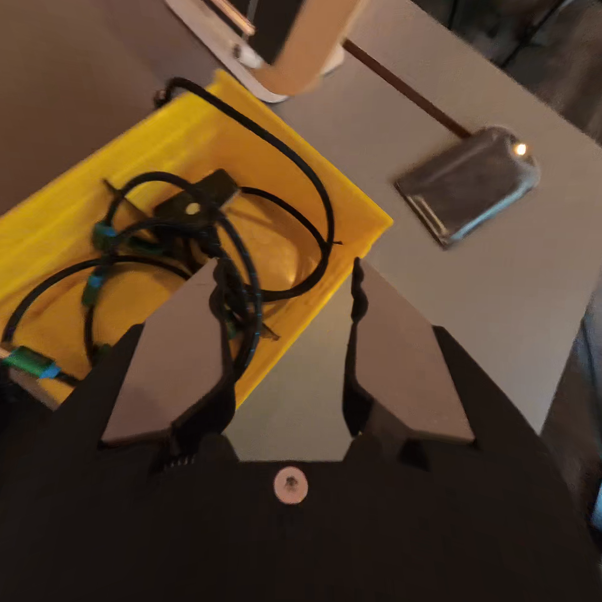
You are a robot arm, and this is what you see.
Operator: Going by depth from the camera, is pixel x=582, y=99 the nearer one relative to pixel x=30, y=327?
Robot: no
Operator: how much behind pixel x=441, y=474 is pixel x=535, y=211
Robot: Pixel x=535, y=211 sits 37.1 cm further back.
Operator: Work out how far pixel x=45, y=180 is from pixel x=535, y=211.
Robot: Somewhere around 63.1 cm.
